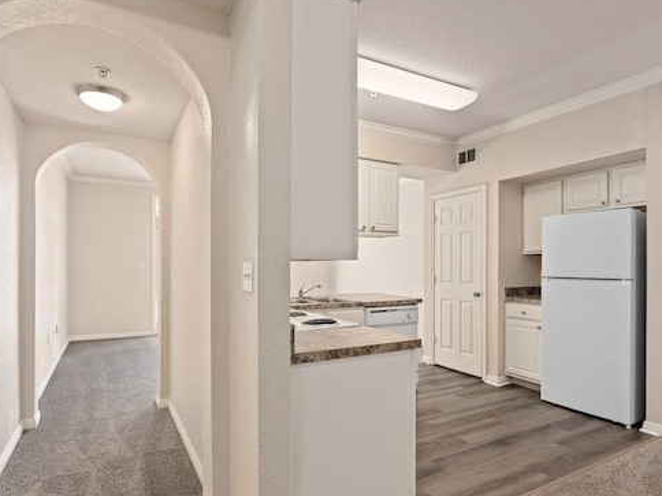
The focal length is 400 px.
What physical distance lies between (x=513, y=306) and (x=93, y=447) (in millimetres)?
3808

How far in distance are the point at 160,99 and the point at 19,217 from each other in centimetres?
140

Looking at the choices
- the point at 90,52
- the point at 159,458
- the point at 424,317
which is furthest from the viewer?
the point at 424,317

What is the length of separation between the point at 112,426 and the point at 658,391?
4.06m

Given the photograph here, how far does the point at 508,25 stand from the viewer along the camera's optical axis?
7.85 feet

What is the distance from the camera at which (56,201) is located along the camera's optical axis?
16.0 feet

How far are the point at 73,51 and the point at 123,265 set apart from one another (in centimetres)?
507

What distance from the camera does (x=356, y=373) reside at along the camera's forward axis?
5.25ft

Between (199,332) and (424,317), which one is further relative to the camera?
(424,317)

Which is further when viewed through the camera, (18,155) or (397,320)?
(397,320)

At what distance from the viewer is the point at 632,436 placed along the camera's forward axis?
9.16ft

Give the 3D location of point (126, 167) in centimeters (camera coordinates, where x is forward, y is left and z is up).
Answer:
(562, 286, 112)

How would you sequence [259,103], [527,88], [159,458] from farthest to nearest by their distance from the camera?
[527,88] → [159,458] → [259,103]

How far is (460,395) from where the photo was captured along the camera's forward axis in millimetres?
3671

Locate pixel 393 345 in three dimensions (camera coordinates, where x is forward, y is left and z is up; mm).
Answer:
(1678, -266, -417)

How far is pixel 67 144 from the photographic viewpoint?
315 cm

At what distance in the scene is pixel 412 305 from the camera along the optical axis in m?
4.00

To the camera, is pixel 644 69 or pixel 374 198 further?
pixel 374 198

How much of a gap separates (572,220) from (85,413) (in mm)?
4381

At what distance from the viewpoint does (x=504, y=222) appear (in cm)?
409

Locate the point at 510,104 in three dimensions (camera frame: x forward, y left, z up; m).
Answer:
(3.55, -1.58, 1.25)

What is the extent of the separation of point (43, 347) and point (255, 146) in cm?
371

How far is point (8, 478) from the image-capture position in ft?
7.42
